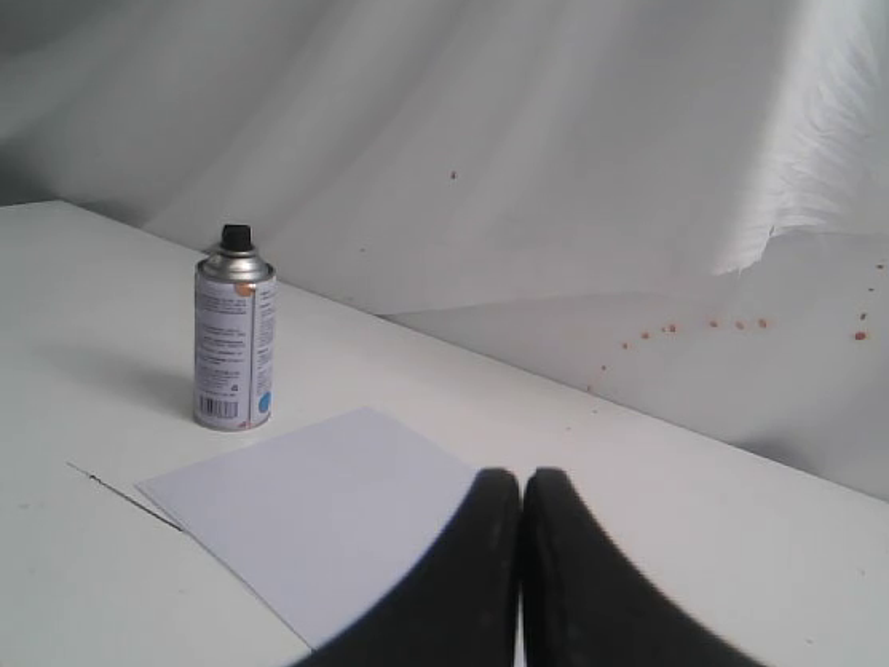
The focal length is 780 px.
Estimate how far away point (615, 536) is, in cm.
58.3
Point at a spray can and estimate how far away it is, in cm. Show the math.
Location: (233, 345)
Opposite edges: (233, 431), (237, 224)
Size in pixels = sqrt((237 - 233)**2 + (431 - 224)**2) = 207 px
Real size ~ 16.6 cm
Distance from the camera = focal length * real size / size in pixels = 780 * 16.6 / 207 = 62.6 cm
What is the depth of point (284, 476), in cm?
58.5
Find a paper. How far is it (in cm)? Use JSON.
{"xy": [321, 513], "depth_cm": 55.2}
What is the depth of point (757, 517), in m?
0.640
